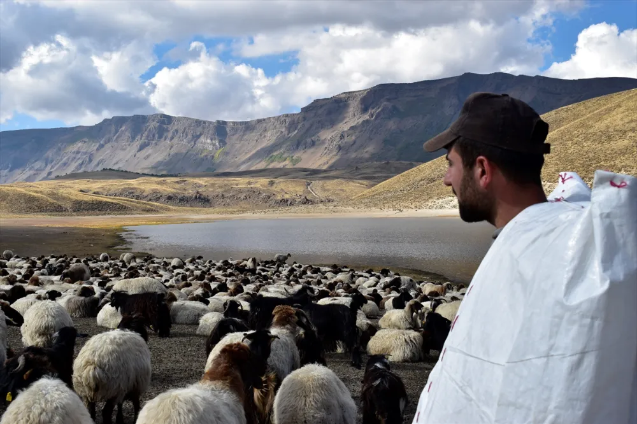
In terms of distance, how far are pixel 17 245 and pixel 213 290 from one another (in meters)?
29.4

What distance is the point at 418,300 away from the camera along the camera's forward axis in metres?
15.1

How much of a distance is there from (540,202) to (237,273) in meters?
21.2

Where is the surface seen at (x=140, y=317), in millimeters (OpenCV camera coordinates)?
(-2907, 1721, 8562)

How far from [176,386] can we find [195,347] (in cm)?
234

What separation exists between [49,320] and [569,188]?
350 inches

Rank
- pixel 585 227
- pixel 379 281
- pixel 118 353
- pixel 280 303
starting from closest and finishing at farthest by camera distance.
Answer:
1. pixel 585 227
2. pixel 118 353
3. pixel 280 303
4. pixel 379 281

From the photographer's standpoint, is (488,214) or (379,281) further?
(379,281)

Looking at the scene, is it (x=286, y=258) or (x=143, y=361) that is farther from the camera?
(x=286, y=258)

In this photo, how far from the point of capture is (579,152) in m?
70.0

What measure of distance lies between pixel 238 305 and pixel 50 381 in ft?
23.9

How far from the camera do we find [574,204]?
59.5 inches

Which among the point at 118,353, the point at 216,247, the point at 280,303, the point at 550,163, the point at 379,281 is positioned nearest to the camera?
the point at 118,353

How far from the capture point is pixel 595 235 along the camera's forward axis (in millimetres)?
1357

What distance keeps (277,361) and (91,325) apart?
703 cm

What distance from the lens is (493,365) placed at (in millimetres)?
1477

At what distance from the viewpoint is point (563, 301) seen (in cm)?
135

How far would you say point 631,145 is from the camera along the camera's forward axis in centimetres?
6488

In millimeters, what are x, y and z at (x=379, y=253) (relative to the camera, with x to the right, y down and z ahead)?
(3958, 2715, 34125)

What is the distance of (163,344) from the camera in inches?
405

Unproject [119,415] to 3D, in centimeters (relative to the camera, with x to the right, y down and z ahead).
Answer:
(-245, 251, 646)

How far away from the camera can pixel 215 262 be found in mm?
28766
